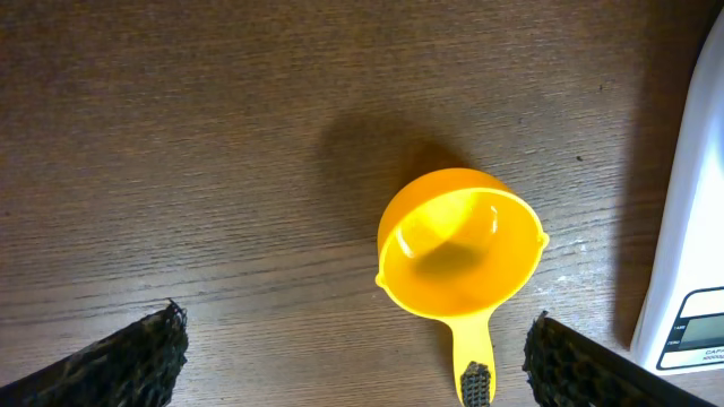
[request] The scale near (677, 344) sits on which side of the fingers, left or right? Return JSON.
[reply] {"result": "right"}
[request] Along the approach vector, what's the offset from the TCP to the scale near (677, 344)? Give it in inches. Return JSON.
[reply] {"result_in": 2.4}
